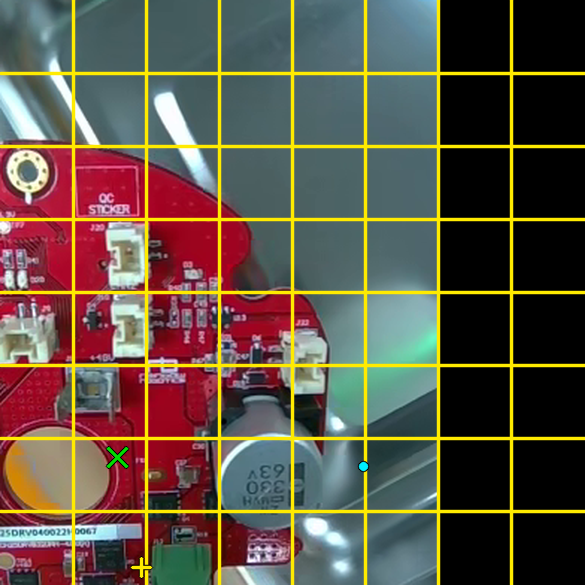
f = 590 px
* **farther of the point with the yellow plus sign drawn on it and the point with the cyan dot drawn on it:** The point with the cyan dot drawn on it.
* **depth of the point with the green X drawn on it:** 10.8 cm.
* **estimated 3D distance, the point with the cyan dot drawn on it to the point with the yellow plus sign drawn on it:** 13.2 cm.
